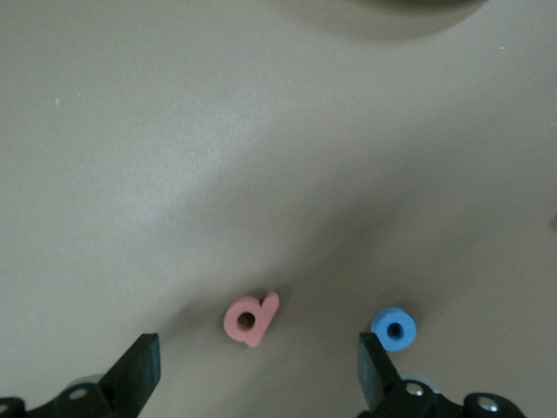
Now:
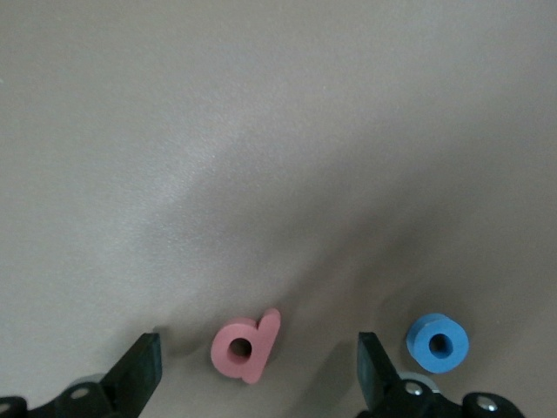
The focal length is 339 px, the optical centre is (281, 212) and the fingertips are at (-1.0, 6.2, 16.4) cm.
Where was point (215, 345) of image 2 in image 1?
[227, 316]
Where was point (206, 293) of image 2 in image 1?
[223, 275]
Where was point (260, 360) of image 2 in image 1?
[261, 330]
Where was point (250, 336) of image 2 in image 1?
[255, 311]
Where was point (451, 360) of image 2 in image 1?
[402, 343]
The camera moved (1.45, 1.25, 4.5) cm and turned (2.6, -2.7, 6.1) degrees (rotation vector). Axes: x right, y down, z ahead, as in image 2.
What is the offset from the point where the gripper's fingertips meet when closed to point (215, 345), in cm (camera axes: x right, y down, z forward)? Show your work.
Same point in image 1: (227, 316)
Lens distortion: small
Without the rotation = (227, 316) rotated by (-2.6, 2.7, -6.1) degrees = (255, 337)
Disparity in x = 255 - 215 = 40 px
Pixels from centre = 255 - 281 = -26 px
Depth = (focal length * move right - pixels from centre * move ahead) / disparity = (339 * 1.45 - (-26) * 4.5) / 40 = (491.55 - (-117)) / 40 = 608.55 / 40 = 15.2 cm
Right of the camera = (x - centre x) * depth / focal length = (215 - 281) * 15.2 / 339 = -3.0 cm
Down from the camera = (y - centre y) * depth / focal length = (345 - 212) * 15.2 / 339 = 6.0 cm
From the fingertips = (right, down, depth) - fingertips = (-3.0, 6.0, 15.2) - (-1.0, 6.2, 16.4) = (-2.0, -0.2, -1.2) cm
Between the fingers? yes
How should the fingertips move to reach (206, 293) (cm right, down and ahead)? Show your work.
Same point in image 1: (223, 275)
Lens distortion: small
Without the rotation = (223, 275) rotated by (-2.6, 2.7, -6.1) degrees = (247, 296)
Disparity in x = 247 - 206 = 41 px
Pixels from centre = 247 - 281 = -34 px
Depth = (focal length * move right - pixels from centre * move ahead) / disparity = (339 * 1.45 - (-34) * 4.5) / 41 = (491.55 - (-153)) / 41 = 644.55 / 41 = 15.7 cm
Right of the camera = (x - centre x) * depth / focal length = (206 - 281) * 15.7 / 339 = -3.5 cm
Down from the camera = (y - centre y) * depth / focal length = (293 - 212) * 15.7 / 339 = 3.8 cm
From the fingertips = (right, down, depth) - fingertips = (-3.5, 3.8, 15.7) - (-1.0, 6.2, 16.4) = (-2.5, -2.4, -0.7) cm
Between the fingers? no
